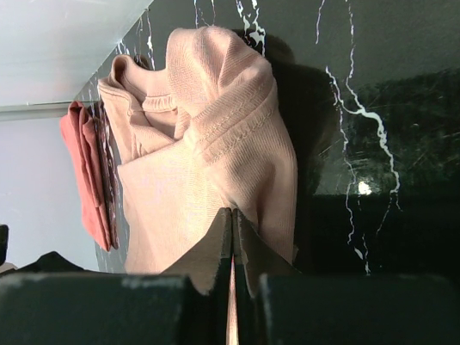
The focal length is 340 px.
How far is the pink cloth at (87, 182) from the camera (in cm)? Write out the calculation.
True size: about 24.1 cm
Edges: (72, 102), (99, 245)
Apparent size = sqrt((99 - 72)^2 + (245 - 102)^2) = 146 px
Depth = focal length * true size / apparent size = 340 * 24.1 / 146 = 56.1 cm
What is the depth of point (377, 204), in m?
0.093
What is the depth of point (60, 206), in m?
0.777
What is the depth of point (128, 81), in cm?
27.2
